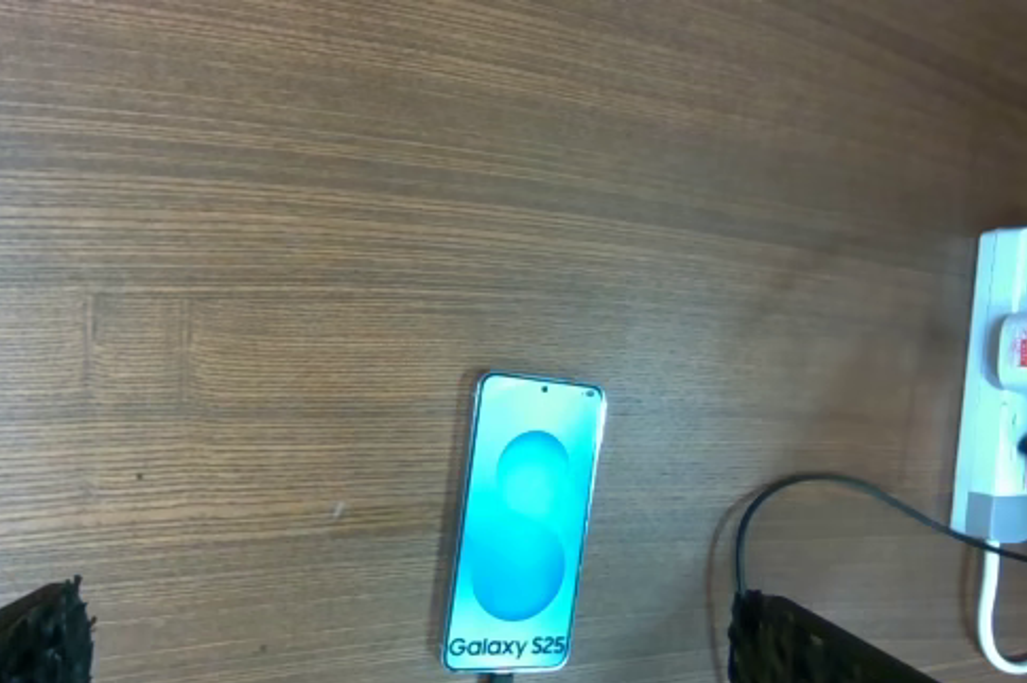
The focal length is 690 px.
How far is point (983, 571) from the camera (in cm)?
47.6
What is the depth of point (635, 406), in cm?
36.6
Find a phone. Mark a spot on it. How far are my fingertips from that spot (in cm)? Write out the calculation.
Where the fingertips would meet: at (416, 627), depth ≈ 9.5 cm
Phone: at (537, 414), depth ≈ 33.5 cm
Ahead = object depth − fingertip depth = 33.5 − 9.5 = 24.0 cm
Right of the fingertips ≈ 5.6 cm
Down from the fingertips ≈ -1.9 cm
Total distance = √(ahead² + right² + down²) = √(24.0² + 5.6² + (-1.9)²) = 24.7 cm
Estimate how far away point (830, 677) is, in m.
0.077
